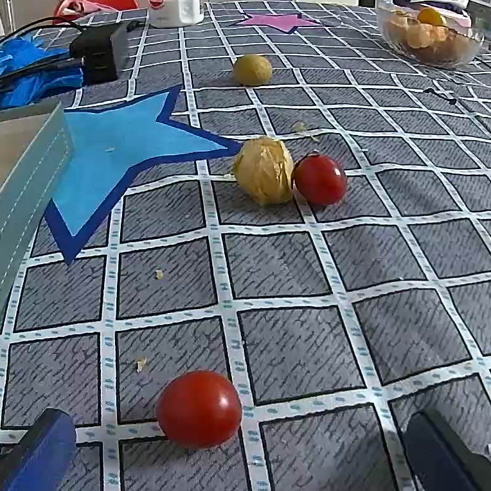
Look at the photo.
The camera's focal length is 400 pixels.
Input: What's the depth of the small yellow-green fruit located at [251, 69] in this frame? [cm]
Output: 24.4 centimetres
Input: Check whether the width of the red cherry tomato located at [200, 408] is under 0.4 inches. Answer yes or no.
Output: no
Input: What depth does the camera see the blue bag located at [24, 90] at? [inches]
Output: 9.7 inches
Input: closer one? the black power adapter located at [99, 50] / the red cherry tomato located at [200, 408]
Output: the red cherry tomato
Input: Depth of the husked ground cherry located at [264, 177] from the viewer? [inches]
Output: 6.2 inches
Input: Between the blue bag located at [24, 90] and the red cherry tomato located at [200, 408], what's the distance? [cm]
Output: 29.0 centimetres
